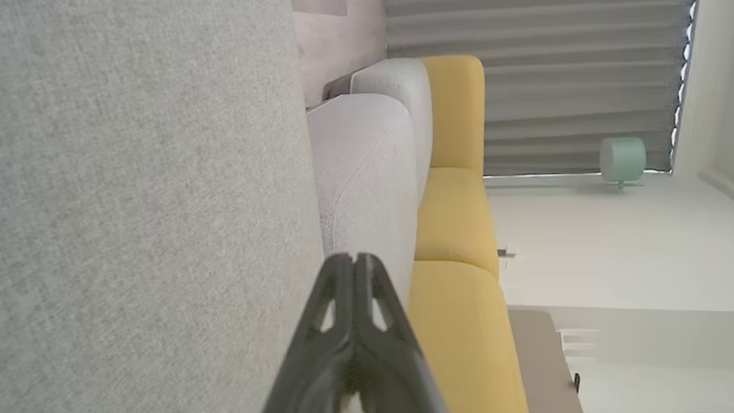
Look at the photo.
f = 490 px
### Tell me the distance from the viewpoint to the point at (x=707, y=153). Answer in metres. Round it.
about 3.41 m

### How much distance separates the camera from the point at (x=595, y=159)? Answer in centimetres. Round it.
about 357 cm

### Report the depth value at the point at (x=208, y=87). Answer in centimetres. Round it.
about 22 cm

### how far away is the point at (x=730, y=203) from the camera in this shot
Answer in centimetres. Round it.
about 290 cm

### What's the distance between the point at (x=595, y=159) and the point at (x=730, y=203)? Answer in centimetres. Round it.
about 90 cm

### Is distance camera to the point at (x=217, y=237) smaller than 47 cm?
yes

